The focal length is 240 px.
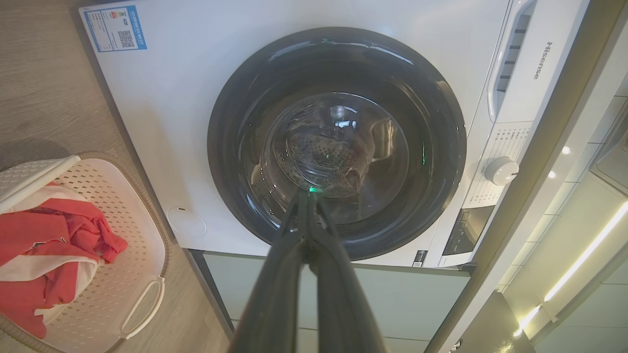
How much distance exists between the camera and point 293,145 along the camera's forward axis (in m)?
0.499

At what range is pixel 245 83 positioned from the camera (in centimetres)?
39.1

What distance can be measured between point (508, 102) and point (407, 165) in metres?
0.192

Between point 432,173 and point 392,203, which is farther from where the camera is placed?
point 392,203

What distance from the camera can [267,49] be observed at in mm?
364

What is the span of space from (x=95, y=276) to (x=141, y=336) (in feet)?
0.898

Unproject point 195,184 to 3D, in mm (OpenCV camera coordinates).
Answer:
(-273, 34, 560)

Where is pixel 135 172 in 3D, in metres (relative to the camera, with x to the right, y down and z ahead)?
(-0.425, 0.007, 0.571)

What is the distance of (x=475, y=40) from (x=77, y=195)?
2.257 ft

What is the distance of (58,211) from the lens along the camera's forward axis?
1.204 ft

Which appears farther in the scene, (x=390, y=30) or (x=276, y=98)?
(x=276, y=98)

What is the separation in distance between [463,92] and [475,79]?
0.082 ft

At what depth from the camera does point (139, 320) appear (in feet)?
1.322

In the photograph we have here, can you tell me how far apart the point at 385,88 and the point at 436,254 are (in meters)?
0.428

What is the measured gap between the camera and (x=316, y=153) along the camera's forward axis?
19.98 inches

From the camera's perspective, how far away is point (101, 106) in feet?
1.577

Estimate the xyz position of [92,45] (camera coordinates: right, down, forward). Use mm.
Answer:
(-406, -231, 425)

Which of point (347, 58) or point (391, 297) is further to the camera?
point (391, 297)

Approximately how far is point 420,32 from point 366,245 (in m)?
0.426

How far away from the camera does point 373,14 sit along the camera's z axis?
1.120 ft

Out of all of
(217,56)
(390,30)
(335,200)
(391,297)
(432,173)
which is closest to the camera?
(390,30)

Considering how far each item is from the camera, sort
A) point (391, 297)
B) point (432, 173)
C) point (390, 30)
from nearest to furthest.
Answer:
1. point (390, 30)
2. point (432, 173)
3. point (391, 297)

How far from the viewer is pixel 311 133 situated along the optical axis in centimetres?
48.3
